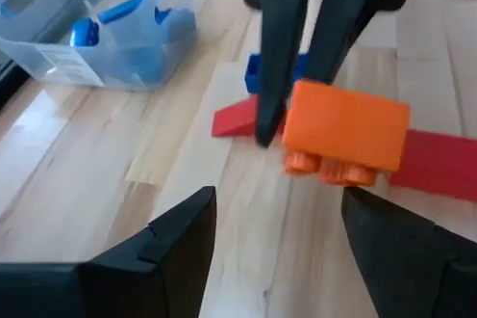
- How wide does the small orange studded block @ <346, 125> measure in inches?
= 1.2
- Tell me how far it is between the red block @ <453, 165> and the small orange studded block @ <346, 125>. (Unit: inches)
= 5.7
